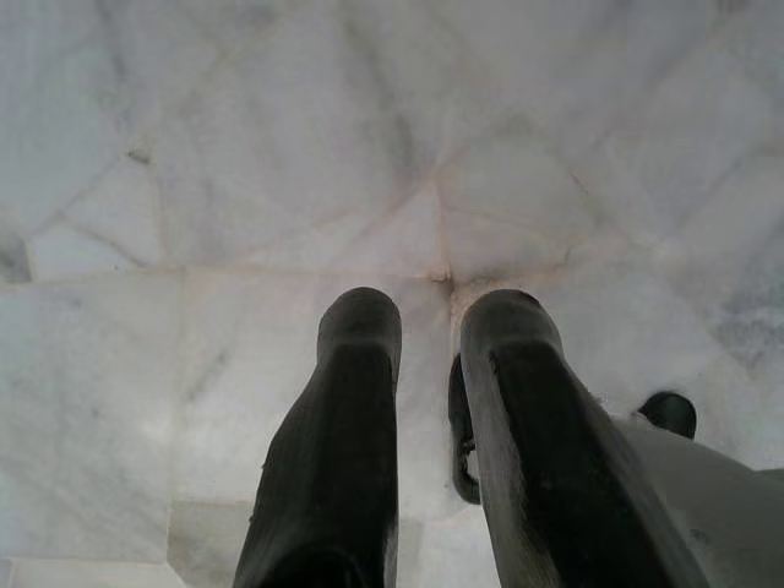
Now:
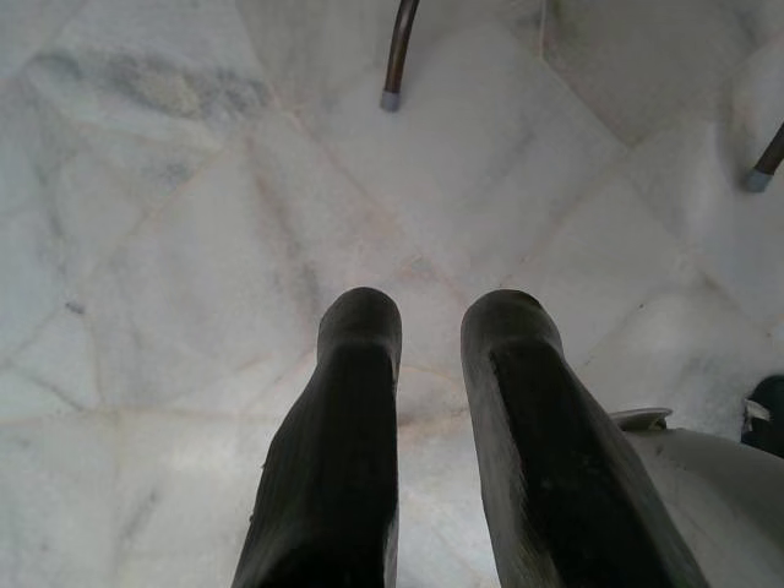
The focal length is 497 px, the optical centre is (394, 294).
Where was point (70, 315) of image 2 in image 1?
[133, 165]
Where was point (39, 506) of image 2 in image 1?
[91, 369]
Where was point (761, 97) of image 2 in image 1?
out of view
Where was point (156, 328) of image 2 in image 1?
[231, 180]
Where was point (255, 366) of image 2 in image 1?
[339, 220]
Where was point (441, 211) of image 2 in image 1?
[541, 66]
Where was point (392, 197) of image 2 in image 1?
[492, 50]
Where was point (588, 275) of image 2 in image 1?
[684, 134]
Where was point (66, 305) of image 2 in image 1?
[129, 155]
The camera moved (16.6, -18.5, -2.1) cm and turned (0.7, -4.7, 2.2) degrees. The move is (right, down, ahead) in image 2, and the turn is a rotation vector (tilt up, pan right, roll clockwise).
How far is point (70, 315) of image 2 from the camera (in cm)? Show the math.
Same point in image 1: (133, 165)
Lens distortion: small
Without the rotation = (133, 165) rotated by (-0.7, 4.7, -2.2) degrees = (179, 185)
Disparity in y = 185 - 315 = -130 px
Pixels from centre = 185 - 294 = -109 px
Depth = (focal length * move down - pixels from centre * move ahead) / disparity = (497 * (-18.5) - (-109) * (-2.1)) / (-130) = (-9194.5 - 228.9) / (-130) = -9423.4 / (-130) = 72.5 cm
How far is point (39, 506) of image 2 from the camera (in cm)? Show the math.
Same point in image 1: (91, 369)
Lens distortion: small
Without the rotation = (91, 369) rotated by (-0.7, 4.7, -2.2) degrees = (147, 382)
Disparity in y = 382 - 506 = -124 px
Pixels from centre = 382 - 294 = 88 px
Depth = (focal length * move down - pixels from centre * move ahead) / disparity = (497 * (-18.5) - 88 * (-2.1)) / (-124) = (-9194.5 - (-184.8)) / (-124) = -9009.7 / (-124) = 72.7 cm
